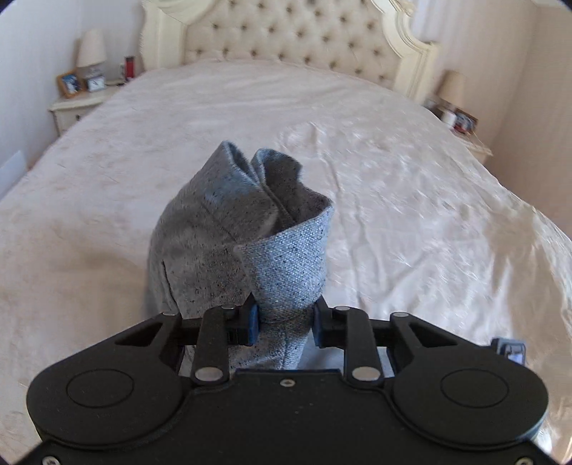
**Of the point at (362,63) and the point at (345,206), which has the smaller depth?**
the point at (345,206)

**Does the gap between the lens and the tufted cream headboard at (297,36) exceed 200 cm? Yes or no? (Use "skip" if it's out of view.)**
no

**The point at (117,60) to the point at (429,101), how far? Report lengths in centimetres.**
approximately 206.3 cm

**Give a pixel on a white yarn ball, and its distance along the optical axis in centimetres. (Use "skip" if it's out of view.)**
skip

